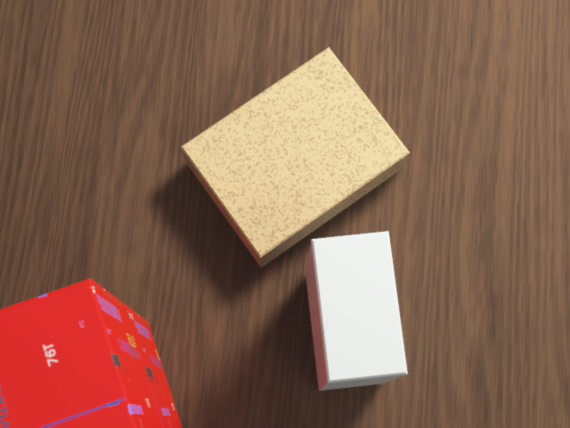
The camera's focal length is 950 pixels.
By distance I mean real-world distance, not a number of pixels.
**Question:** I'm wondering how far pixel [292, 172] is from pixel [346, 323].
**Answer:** 9.4 centimetres

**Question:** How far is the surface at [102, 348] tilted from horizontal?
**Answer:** 0 deg

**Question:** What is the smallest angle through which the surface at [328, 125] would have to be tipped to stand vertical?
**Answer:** 90 deg

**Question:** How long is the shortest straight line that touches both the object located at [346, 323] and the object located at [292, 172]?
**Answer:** 1.4 centimetres

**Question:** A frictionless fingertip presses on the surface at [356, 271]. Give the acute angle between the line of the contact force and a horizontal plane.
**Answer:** 90 deg

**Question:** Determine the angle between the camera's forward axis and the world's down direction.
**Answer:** 12 deg

